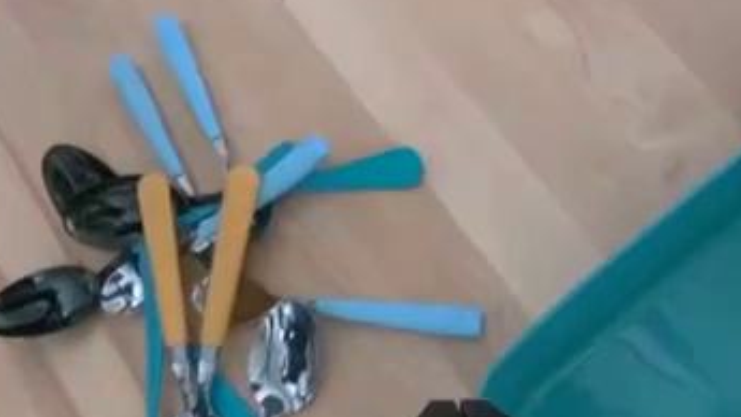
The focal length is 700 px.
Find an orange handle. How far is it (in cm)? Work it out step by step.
Pixel: (153, 188)
Opposite edges: (150, 174), (179, 346)
Span in pixels = sqrt((179 - 150)**2 + (346 - 174)**2) = 174 px
Real span ~ 9.7 cm
Depth = focal length * real span / span in pixels = 700 * 9.7 / 174 = 39.0 cm
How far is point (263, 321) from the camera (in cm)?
36.5
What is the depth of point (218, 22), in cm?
41.5
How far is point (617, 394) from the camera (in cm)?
33.7
